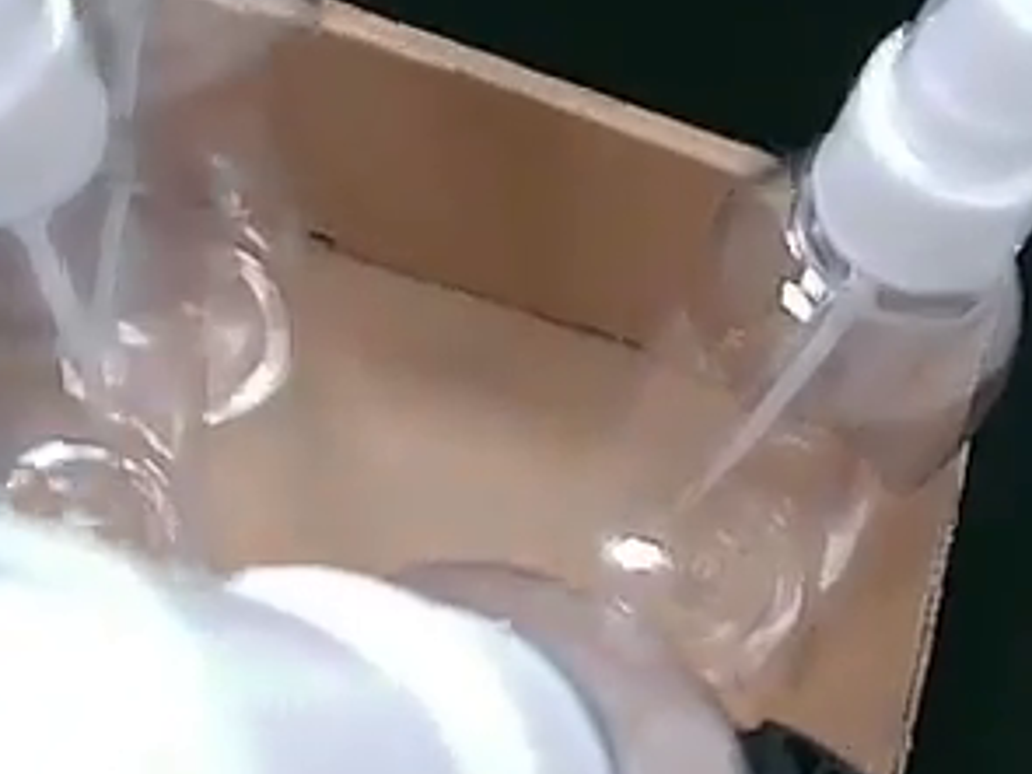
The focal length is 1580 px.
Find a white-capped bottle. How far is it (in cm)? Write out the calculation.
Location: (816, 387)
Opposite edges: (737, 189), (1016, 335)
Size in pixels = sqrt((1016 - 737)^2 + (335 - 189)^2) = 315 px
Actual size: about 3.8 cm
Distance = focal length * actual size / size in pixels = 1580 * 3.8 / 315 = 19.1 cm
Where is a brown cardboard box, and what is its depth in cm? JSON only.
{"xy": [505, 215], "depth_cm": 26.0}
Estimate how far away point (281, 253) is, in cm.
27.4
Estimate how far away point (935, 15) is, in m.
0.156
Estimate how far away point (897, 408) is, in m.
0.194
